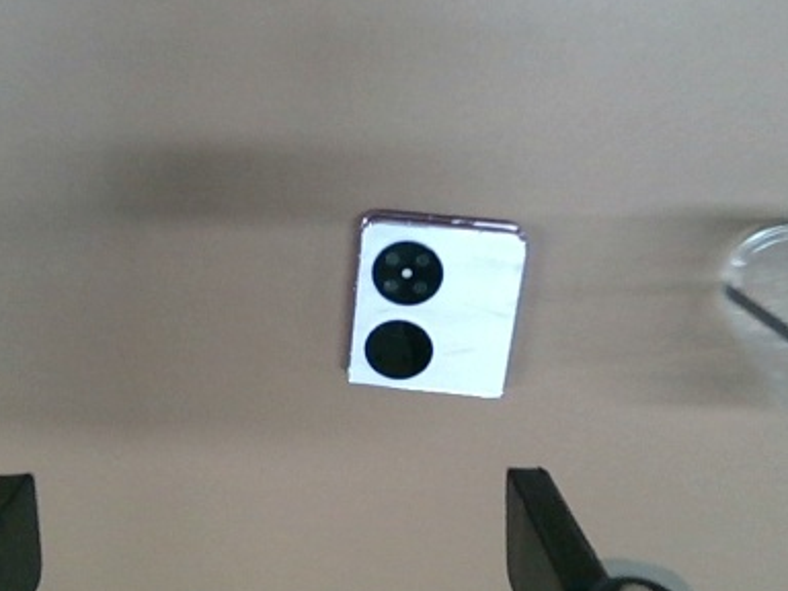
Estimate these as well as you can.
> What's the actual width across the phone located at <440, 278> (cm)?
7 cm
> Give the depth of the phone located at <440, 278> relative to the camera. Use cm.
37 cm
